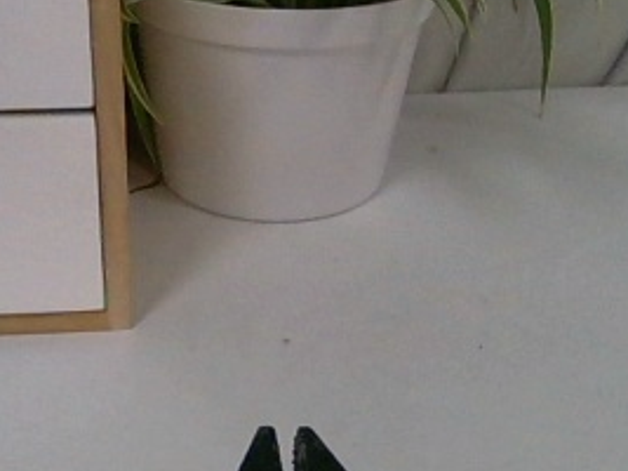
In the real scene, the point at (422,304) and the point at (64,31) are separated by nine inches, point to point.
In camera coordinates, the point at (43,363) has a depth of sixteen inches.
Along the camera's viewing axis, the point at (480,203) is twenty-three inches out.
